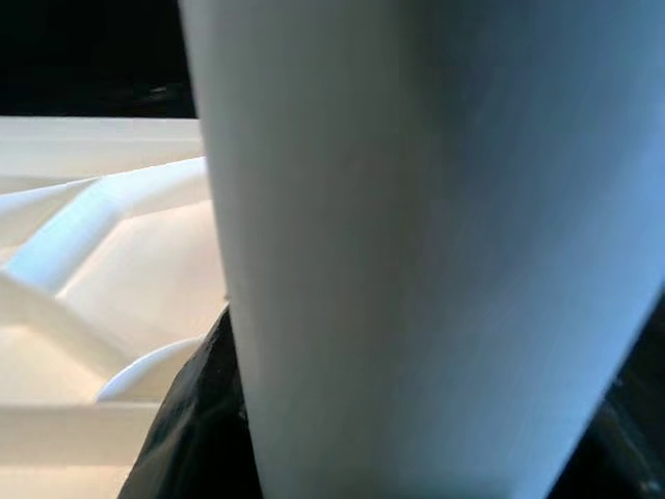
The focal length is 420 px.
1. From this vantage point, how far off is point [121, 281] in millimetres?
222
2. Checking: how far is point [345, 83] from my camera right now in millimetres?
44
3. How far does the camera sit from point [166, 401] in millimetres?
67
4. Point [533, 99] is how far from the camera in millimetres?
42
5. What's the distance to point [460, 122] from the camera position in millimetres?
43
6. Depth to point [459, 34], please. Measure in millimetres.
40
